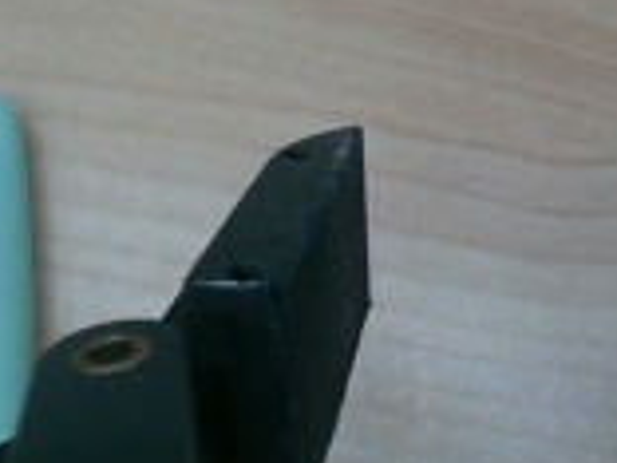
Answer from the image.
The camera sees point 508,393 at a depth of 5.6 in.
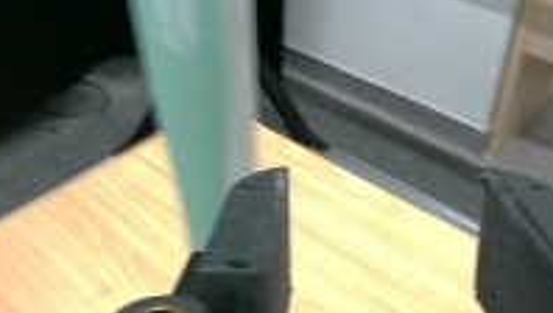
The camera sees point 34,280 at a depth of 22.0 in.
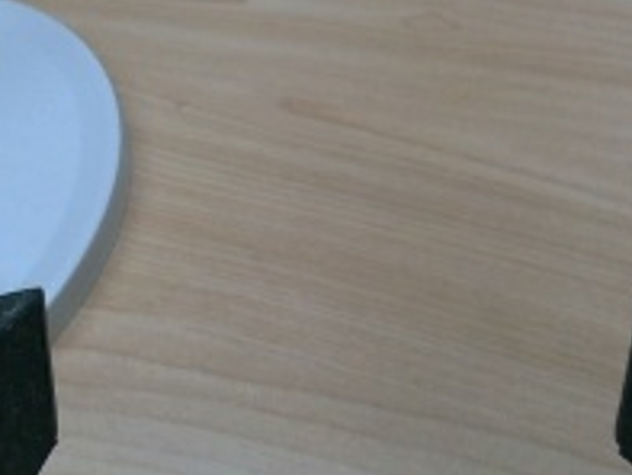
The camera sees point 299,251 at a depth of 8.1 in.
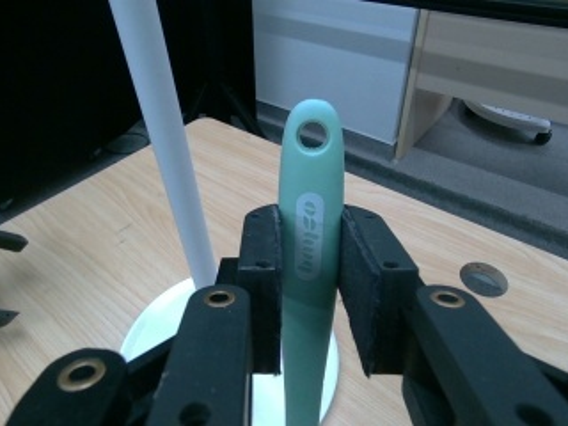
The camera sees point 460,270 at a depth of 17.5 in.
